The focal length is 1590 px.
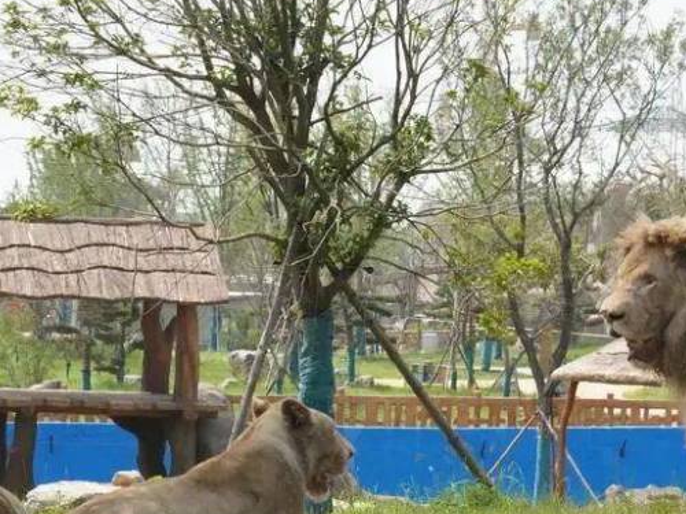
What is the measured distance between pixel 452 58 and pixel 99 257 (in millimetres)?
6709

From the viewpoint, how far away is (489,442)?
27968mm

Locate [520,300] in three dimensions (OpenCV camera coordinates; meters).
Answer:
(3.70, 0.91, 33.20)

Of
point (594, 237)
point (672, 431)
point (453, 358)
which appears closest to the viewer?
point (672, 431)

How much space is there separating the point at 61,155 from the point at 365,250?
2.74 metres

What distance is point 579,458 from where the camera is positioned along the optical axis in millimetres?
26856

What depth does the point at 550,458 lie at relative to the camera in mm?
24945

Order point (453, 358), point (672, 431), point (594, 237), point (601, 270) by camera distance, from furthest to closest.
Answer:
point (594, 237) → point (453, 358) → point (601, 270) → point (672, 431)

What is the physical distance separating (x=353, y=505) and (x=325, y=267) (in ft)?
7.54

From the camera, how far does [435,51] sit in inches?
534

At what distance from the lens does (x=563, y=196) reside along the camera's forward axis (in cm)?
3039

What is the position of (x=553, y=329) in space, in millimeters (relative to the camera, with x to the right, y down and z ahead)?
(6049, 2086, 45839)

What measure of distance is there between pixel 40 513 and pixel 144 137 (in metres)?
3.46

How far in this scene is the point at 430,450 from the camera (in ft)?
85.1

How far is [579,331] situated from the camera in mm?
59537

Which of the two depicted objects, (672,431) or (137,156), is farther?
(672,431)

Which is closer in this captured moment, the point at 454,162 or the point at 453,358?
the point at 454,162

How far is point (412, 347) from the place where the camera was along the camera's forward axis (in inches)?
2571

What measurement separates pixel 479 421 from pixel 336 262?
1645 cm

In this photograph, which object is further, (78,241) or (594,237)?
(594,237)

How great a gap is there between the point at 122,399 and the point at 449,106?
5.82 meters

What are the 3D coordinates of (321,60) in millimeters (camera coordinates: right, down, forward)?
(-176, -1626, 13127)

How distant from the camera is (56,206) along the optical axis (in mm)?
14277
